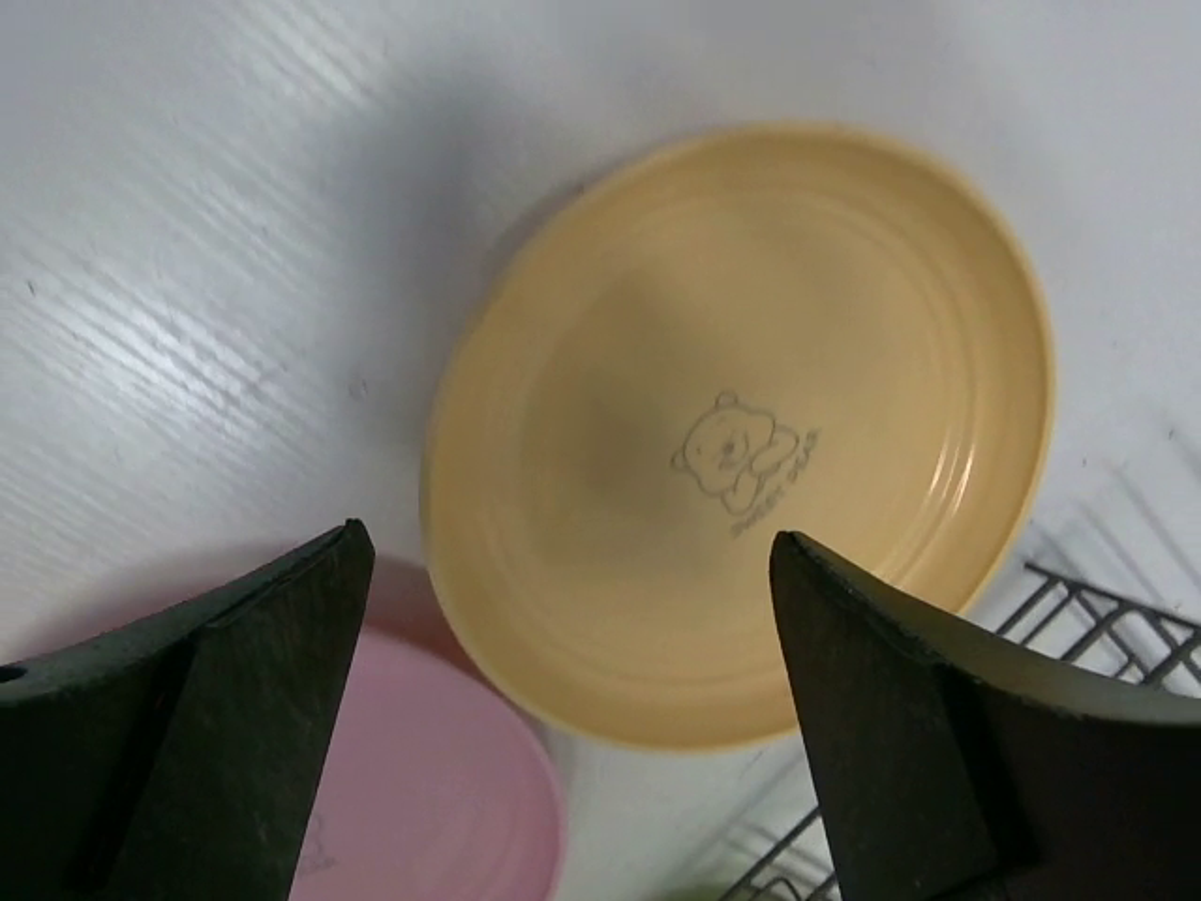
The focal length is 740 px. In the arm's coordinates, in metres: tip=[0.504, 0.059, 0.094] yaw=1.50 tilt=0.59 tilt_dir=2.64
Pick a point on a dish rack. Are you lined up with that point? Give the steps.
Dish rack: pixel (1098, 629)
Where the gripper would land: (512, 432)
Offset right in the picture ≈ 0.228 m
Offset up in the picture ≈ -0.094 m
Picture right, in the arm's axes = (cos(yaw), sin(yaw)) = (cos(1.50), sin(1.50)) = (0.071, 0.997)
Picture up, in the arm's axes = (-sin(yaw), cos(yaw)) = (-0.997, 0.071)
Move = offset right · picture right + offset up · picture up = 0.228 · (0.071, 0.997) + (-0.094) · (-0.997, 0.071) = (0.110, 0.221) m
Goal = tip + move = (0.504, 0.059) + (0.110, 0.221) = (0.614, 0.280) m
Distance to move = √(0.110² + 0.221²) = 0.247 m
Lined up (within 0.02 m)? 0.247 ≥ 0.02, so no
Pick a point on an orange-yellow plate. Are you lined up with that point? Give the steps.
Orange-yellow plate: pixel (777, 329)
Where the gripper would land: (512, 432)
Offset right in the picture ≈ 0.083 m
Offset up in the picture ≈ 0.027 m
Picture right, in the arm's axes = (cos(yaw), sin(yaw)) = (cos(1.50), sin(1.50)) = (0.071, 0.997)
Picture up, in the arm's axes = (-sin(yaw), cos(yaw)) = (-0.997, 0.071)
Move = offset right · picture right + offset up · picture up = 0.083 · (0.071, 0.997) + 0.027 · (-0.997, 0.071) = (-0.021, 0.085) m
Goal = tip + move = (0.504, 0.059) + (-0.021, 0.085) = (0.483, 0.144) m
Distance to move = √((-0.021)² + 0.085²) = 0.088 m
Lined up (within 0.02 m)? 0.088 ≥ 0.02, so no
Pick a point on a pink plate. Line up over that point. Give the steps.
Pink plate: pixel (440, 808)
Where the gripper would land: (512, 432)
Offset right in the picture ≈ -0.030 m
Offset up in the picture ≈ -0.141 m
Picture right, in the arm's axes = (cos(yaw), sin(yaw)) = (cos(1.50), sin(1.50)) = (0.071, 0.997)
Picture up, in the arm's axes = (-sin(yaw), cos(yaw)) = (-0.997, 0.071)
Move = offset right · picture right + offset up · picture up = -0.030 · (0.071, 0.997) + (-0.141) · (-0.997, 0.071) = (0.138, -0.040) m
Goal = tip + move = (0.504, 0.059) + (0.138, -0.040) = (0.642, 0.019) m
Distance to move = √(0.138² + (-0.040)²) = 0.144 m
Lined up to begin with (within 0.02 m)? 0.144 ≥ 0.02, so no
